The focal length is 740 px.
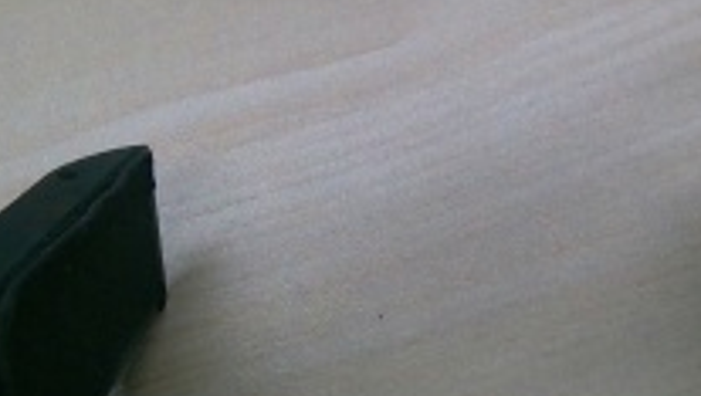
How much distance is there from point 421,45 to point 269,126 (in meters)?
0.029

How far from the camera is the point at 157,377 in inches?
4.08

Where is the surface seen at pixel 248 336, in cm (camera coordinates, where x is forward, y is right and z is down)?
(10.5, -1.4, 1.9)

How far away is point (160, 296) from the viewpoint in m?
0.105

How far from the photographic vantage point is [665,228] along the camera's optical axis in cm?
10.6

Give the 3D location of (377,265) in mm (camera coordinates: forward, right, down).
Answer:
(107, 4, 10)

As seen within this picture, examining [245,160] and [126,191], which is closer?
[126,191]

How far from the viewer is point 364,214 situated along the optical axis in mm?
110

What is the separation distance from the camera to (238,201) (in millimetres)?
113

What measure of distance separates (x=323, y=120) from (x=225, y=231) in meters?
0.023

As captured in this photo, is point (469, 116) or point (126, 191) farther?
point (469, 116)

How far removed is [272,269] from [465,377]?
0.102ft

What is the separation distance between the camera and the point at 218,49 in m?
0.124

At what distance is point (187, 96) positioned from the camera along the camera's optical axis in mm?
121

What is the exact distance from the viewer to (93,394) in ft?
0.261

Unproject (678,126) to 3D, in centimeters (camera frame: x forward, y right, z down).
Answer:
(11.2, 5.2, -1.1)

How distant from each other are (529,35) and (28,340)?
0.088m

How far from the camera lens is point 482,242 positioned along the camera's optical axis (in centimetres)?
10.7
